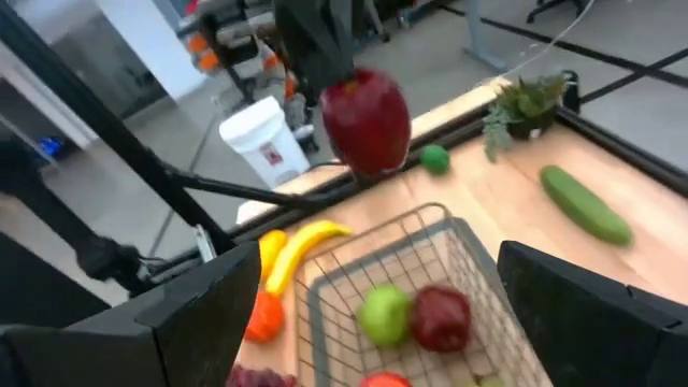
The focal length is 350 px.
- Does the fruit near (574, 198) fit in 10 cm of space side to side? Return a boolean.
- True
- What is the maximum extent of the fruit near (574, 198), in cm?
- 15.0 cm.
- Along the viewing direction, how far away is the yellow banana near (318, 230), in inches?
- 26.4 in.
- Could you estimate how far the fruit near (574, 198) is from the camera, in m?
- 0.467 m.
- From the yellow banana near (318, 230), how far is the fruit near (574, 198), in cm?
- 41.9 cm.
